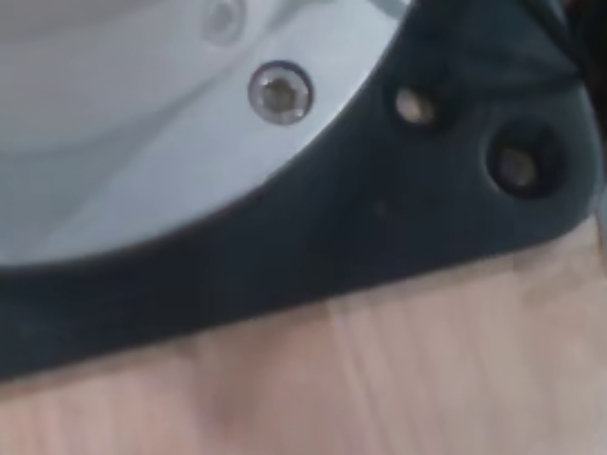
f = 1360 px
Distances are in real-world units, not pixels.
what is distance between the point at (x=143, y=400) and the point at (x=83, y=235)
Roughly 2.8 cm in a straight line.
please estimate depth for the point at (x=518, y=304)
20.5 cm, roughly.
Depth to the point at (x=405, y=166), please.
I'd say 20.3 cm.
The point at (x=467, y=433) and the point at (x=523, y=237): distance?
I'd say 3.0 cm.
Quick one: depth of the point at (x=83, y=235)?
Estimated at 18.1 cm.
